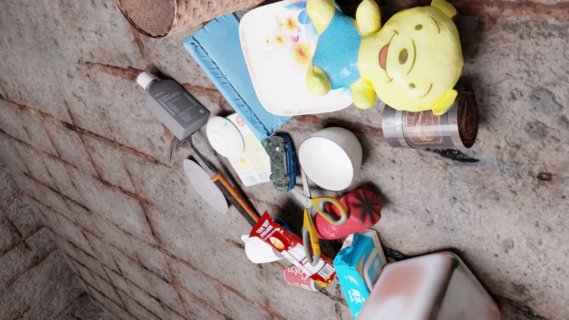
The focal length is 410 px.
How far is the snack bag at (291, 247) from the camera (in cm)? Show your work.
Edges: (251, 229), (328, 284)
True size across the view ≈ 21.1 cm
Size in pixels = √((328 − 251)² + (284 − 229)²) = 95 px
Distance = focal length × true size / size in pixels = 410 × 21.1 / 95 = 91.1 cm
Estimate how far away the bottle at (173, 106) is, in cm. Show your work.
Edges: (141, 72), (198, 129)
True size across the view ≈ 18.3 cm
Size in pixels = √((198 − 141)² + (129 − 72)²) = 81 px
Distance = focal length × true size / size in pixels = 410 × 18.3 / 81 = 92.6 cm
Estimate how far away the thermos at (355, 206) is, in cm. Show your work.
Edges: (315, 226), (381, 203)
True size across the view ≈ 14.0 cm
Size in pixels = √((381 − 315)² + (226 − 203)²) = 70 px
Distance = focal length × true size / size in pixels = 410 × 14.0 / 70 = 82.0 cm
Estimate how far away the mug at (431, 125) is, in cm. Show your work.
Edges: (381, 120), (478, 120)
True size across the view ≈ 13.6 cm
Size in pixels = 478 − 381 = 97 px
Distance = focal length × true size / size in pixels = 410 × 13.6 / 97 = 57.5 cm
